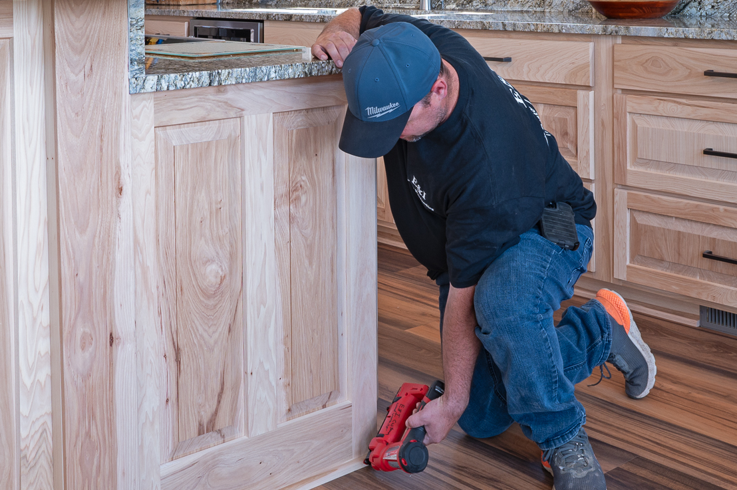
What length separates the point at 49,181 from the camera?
6.07ft

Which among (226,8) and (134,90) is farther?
(226,8)

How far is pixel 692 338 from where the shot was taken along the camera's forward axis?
3.26 metres

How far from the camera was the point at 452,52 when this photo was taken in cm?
218

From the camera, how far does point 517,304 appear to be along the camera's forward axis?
220cm

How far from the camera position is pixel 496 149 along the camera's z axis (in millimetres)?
2131

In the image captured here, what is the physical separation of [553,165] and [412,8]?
8.72 feet

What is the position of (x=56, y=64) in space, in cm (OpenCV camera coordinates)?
(-49, -28, 181)

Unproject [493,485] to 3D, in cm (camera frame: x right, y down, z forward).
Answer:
(25, 49, 235)

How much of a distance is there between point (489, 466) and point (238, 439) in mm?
558

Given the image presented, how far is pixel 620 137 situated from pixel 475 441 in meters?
1.21

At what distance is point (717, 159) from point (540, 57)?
0.70m

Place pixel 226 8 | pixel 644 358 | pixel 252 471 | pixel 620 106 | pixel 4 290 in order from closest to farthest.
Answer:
1. pixel 4 290
2. pixel 252 471
3. pixel 644 358
4. pixel 620 106
5. pixel 226 8

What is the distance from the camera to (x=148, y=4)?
5393 mm

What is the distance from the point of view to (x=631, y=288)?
3.50 meters

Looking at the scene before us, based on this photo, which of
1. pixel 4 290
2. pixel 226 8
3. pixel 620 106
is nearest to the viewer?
pixel 4 290

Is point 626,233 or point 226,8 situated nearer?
point 626,233

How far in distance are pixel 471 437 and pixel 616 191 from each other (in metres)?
1.13

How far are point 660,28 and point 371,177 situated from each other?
130cm

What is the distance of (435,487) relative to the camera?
2.34 m

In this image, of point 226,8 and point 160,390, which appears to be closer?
point 160,390

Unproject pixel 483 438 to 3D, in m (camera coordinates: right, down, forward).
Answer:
(0.26, 0.43, 2.57)

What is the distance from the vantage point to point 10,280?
1849mm
